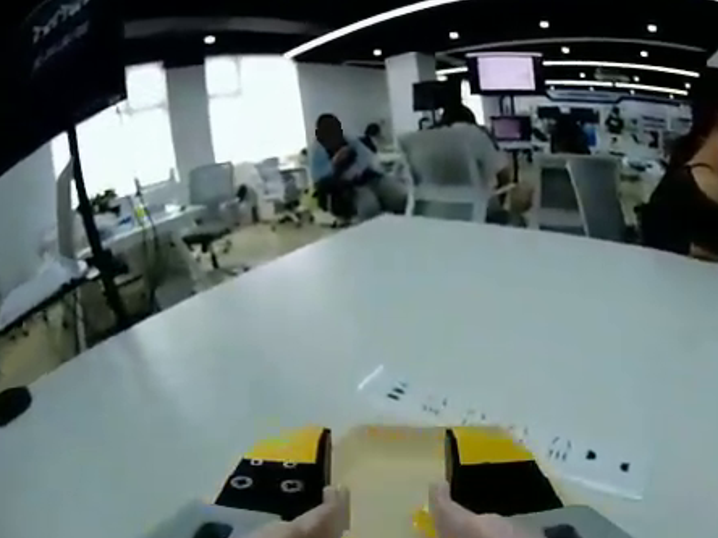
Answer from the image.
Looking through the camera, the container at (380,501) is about 21 centimetres away.
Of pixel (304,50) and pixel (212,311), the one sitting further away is pixel (304,50).
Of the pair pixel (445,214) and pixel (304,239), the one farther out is pixel (304,239).
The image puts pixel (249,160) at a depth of 485 centimetres.
